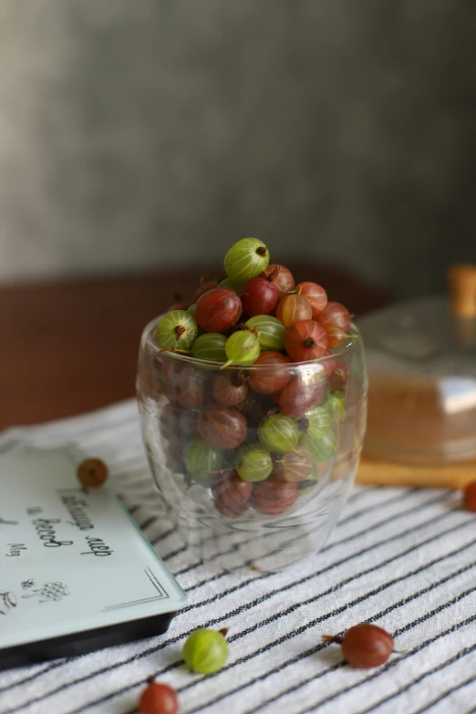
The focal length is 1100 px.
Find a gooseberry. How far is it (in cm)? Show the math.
Pixel: (365, 645)
Endpoints: (322, 637), (393, 648)
Apparent size = √((393 - 322)² + (648 - 637)²) = 72 px
True size ≈ 2.5 cm
Distance = focal length × true size / apparent size = 1100 × 2.5 / 72 = 38.2 cm
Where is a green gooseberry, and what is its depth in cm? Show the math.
Pixel: (205, 651)
Endpoints: (191, 668), (224, 630)
Apparent size = √((224 - 191)² + (668 - 630)²) = 50 px
True size ≈ 1.8 cm
Distance = focal length × true size / apparent size = 1100 × 1.8 / 50 = 39.6 cm
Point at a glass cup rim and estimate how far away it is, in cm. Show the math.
Pixel: (209, 362)
Endpoints: (141, 344), (360, 344)
Apparent size = 360 - 141 = 219 px
True size ≈ 8.7 cm
Distance = focal length × true size / apparent size = 1100 × 8.7 / 219 = 43.7 cm
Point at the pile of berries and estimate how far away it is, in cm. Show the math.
Pixel: (262, 399)
Endpoints: (240, 514), (259, 241)
Apparent size = √((259 - 240)² + (514 - 241)²) = 274 px
True size ≈ 10.2 cm
Distance = focal length × true size / apparent size = 1100 × 10.2 / 274 = 40.9 cm
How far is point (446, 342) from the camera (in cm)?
57.0
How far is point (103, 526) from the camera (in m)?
0.452
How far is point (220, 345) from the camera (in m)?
0.407
